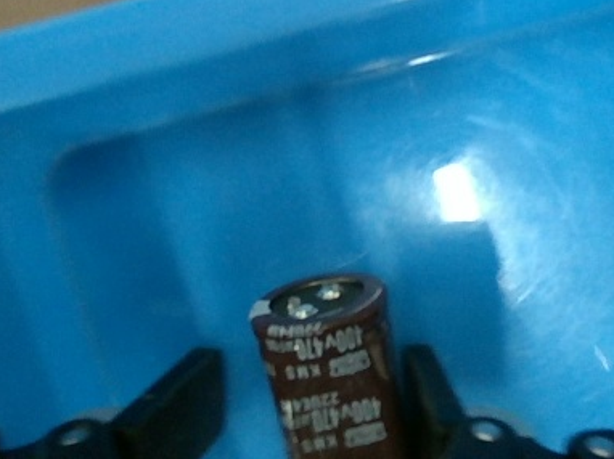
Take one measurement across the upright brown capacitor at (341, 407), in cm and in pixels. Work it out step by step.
Physical span ≈ 2.5 cm
Edges: (278, 416), (400, 400)
Apparent span = √((400 - 278)² + (416 - 400)²) = 123 px
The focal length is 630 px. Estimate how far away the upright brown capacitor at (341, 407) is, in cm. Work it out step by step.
Depth = focal length · physical span / apparent span = 630 · 2.5 / 123 = 12.8 cm
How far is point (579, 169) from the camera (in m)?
0.147
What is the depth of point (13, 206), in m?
0.131
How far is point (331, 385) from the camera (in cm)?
12.2
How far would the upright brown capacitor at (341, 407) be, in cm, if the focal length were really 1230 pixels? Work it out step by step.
Depth = focal length · physical span / apparent span = 1230 · 2.5 / 123 = 25.0 cm
